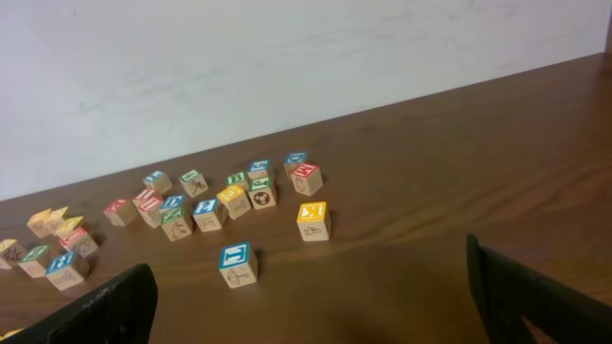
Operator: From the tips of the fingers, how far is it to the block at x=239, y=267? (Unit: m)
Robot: roughly 0.224 meters
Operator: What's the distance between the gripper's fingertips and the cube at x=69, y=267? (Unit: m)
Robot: roughly 0.400 meters
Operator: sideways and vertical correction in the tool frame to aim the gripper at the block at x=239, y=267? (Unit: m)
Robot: 0.063 meters to the left, then 0.139 meters down
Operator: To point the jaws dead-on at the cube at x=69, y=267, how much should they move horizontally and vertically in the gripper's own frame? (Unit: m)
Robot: 0.282 meters to the left, then 0.187 meters down
